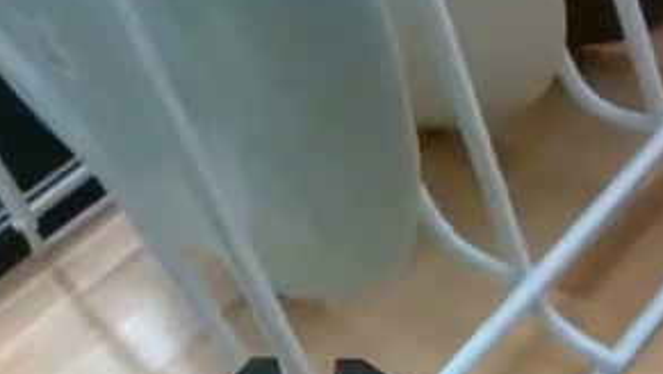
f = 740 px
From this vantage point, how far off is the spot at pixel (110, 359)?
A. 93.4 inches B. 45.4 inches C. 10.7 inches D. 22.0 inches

C

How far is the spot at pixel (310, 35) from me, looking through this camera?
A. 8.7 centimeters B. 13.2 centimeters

B

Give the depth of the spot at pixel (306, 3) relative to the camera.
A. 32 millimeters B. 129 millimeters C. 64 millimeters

B

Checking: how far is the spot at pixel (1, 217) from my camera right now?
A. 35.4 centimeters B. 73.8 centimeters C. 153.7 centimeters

A

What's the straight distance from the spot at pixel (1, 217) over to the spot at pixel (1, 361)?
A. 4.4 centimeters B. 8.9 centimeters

B

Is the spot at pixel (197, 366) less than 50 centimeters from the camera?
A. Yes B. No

A

